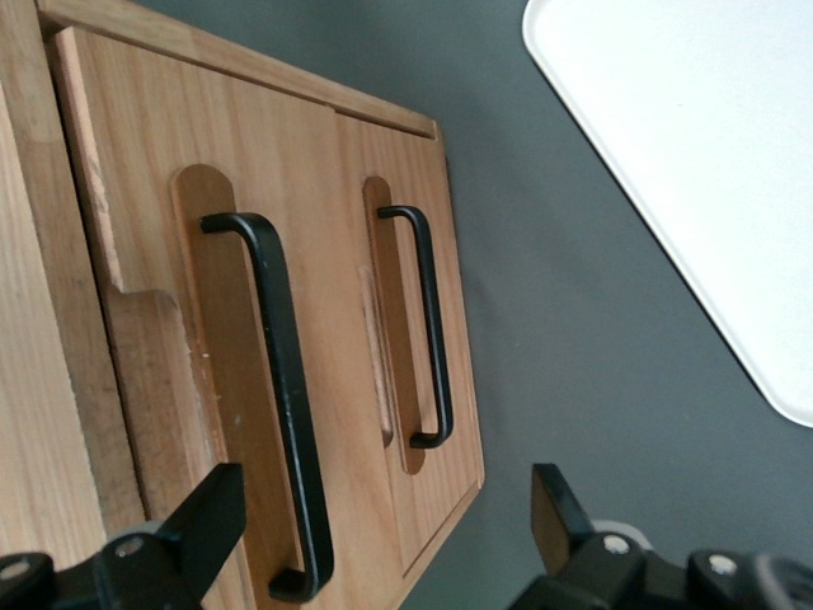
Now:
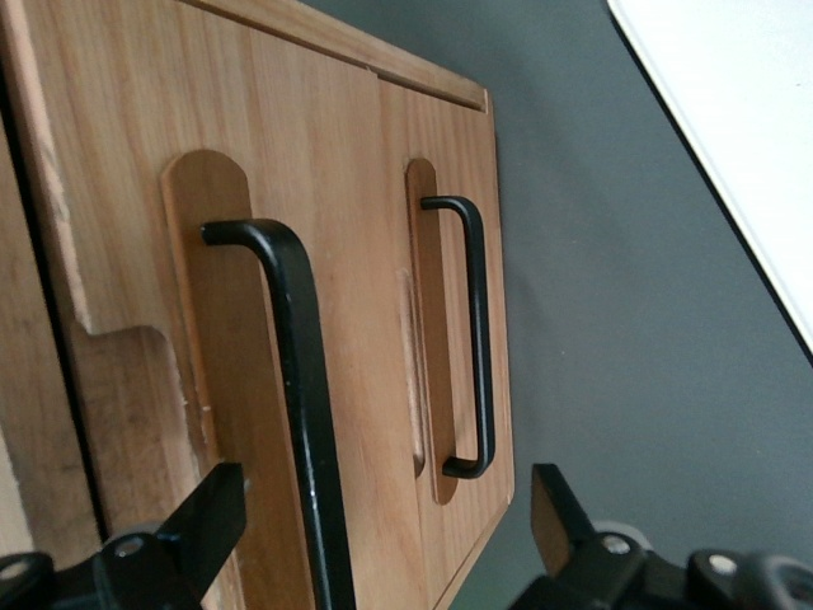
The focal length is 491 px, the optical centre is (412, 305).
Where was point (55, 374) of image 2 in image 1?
[98, 320]
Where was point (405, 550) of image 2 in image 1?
[378, 508]
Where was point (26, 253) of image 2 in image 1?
[79, 234]
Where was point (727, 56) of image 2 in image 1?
[624, 85]
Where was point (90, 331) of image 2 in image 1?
[122, 290]
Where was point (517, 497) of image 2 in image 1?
[487, 483]
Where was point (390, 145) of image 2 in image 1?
[348, 165]
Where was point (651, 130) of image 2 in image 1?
[571, 147]
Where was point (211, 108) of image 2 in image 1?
[204, 135]
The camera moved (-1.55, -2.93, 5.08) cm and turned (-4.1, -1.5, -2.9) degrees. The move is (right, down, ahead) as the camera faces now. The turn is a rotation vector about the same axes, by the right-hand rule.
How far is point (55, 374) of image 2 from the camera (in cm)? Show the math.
In image 1: (98, 320)
Lens distortion: small
Corrected for the turn = (98, 320) rotated by (4.1, 1.5, 2.9) degrees = (116, 270)
Parallax in y = 270 − 374 = -104 px
Pixels from centre = 270 − 305 = -35 px
Depth = (focal length × move down − pixels from centre × move ahead) / parallax = (491 × (-2.93) − (-35) × 5.08) / (-104) = (-1438.63 − (-177.8)) / (-104) = -1260.83 / (-104) = 12.1 cm
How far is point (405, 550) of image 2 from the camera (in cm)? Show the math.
In image 1: (378, 508)
Lens distortion: small
Corrected for the turn = (378, 508) rotated by (4.1, 1.5, 2.9) degrees = (383, 466)
Parallax in y = 466 − 550 = -84 px
Pixels from centre = 466 − 305 = 161 px
Depth = (focal length × move down − pixels from centre × move ahead) / parallax = (491 × (-2.93) − 161 × 5.08) / (-84) = (-1438.63 − 817.88) / (-84) = -2256.51 / (-84) = 26.9 cm
